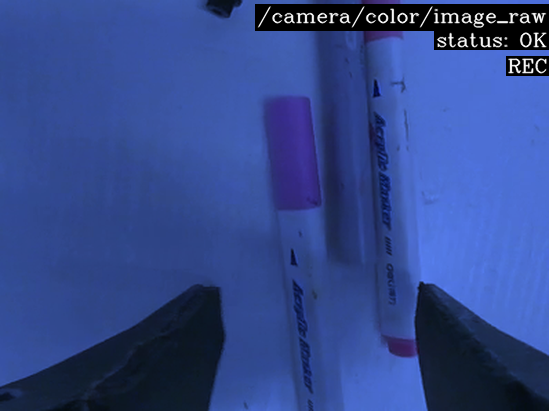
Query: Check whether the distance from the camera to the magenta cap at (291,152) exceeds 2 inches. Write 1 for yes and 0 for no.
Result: 1
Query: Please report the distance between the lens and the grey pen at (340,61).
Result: 5.8 inches
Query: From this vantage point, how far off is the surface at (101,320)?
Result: 5.8 inches
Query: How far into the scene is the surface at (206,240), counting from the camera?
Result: 6.0 inches
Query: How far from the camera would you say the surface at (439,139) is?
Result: 6.5 inches
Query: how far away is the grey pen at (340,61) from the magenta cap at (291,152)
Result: 1.1 inches
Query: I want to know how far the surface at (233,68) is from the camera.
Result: 5.9 inches
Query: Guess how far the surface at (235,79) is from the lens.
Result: 5.9 inches
